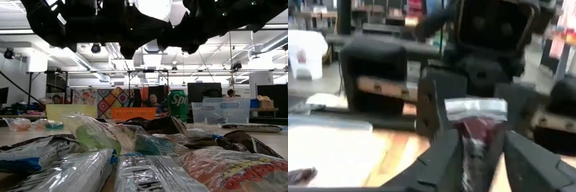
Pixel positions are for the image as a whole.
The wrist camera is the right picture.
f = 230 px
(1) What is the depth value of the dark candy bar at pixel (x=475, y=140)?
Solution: 11 cm
